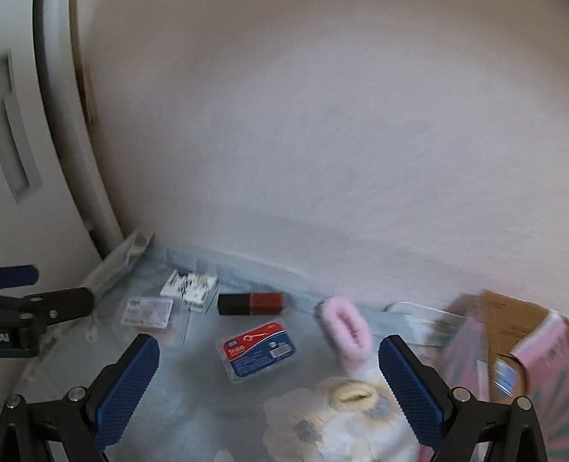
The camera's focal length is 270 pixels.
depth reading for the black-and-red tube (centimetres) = 28
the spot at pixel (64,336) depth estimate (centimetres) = 23
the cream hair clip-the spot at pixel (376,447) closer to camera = spot at pixel (376,447)
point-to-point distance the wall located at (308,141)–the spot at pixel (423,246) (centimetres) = 14
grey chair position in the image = no grey chair visible
